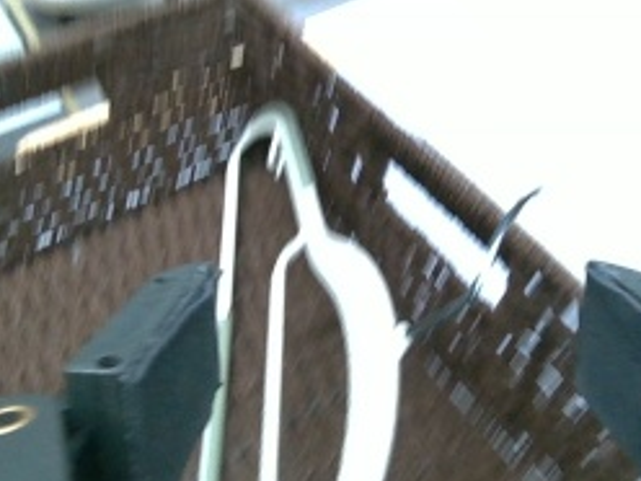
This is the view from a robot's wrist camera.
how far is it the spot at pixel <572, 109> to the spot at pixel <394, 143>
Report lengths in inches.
Around 9.2 in.
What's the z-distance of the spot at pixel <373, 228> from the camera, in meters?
Around 0.273 m.
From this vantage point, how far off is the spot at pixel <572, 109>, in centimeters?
Around 39.3 cm.
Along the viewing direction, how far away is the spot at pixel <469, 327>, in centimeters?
Around 22.8 cm.
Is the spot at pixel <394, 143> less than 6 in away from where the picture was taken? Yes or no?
No.
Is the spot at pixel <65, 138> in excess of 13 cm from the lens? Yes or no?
Yes.
